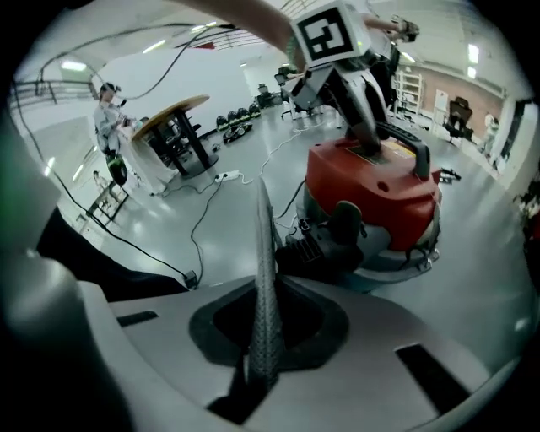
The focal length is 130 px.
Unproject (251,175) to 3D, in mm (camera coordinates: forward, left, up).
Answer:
(1050, 167, 306)

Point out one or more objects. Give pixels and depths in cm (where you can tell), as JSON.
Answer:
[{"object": "person", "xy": [107, 110]}, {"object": "black fitting", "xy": [325, 245], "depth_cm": 12.7}, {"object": "round table", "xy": [172, 113], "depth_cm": 86.8}]

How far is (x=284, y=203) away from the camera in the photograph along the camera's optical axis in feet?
2.473

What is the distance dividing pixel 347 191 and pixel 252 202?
2.376ft

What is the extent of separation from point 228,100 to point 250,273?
14.145 feet

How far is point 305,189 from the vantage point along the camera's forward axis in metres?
0.233

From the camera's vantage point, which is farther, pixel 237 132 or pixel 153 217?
pixel 237 132

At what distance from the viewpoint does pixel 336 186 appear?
14.3cm

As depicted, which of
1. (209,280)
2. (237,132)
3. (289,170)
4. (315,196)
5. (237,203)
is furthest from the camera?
(237,132)

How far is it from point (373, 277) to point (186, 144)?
411.7cm

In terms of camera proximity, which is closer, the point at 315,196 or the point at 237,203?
the point at 315,196

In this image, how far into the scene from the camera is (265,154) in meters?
1.267

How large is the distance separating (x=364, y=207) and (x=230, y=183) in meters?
1.053

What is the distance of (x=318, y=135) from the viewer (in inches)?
53.34

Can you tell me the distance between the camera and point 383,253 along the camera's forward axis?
0.410 feet

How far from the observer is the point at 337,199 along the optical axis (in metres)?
0.146

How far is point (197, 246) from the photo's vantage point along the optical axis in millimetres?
689

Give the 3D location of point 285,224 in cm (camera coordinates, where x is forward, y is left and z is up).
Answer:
(66.0, -7.8, -6.3)
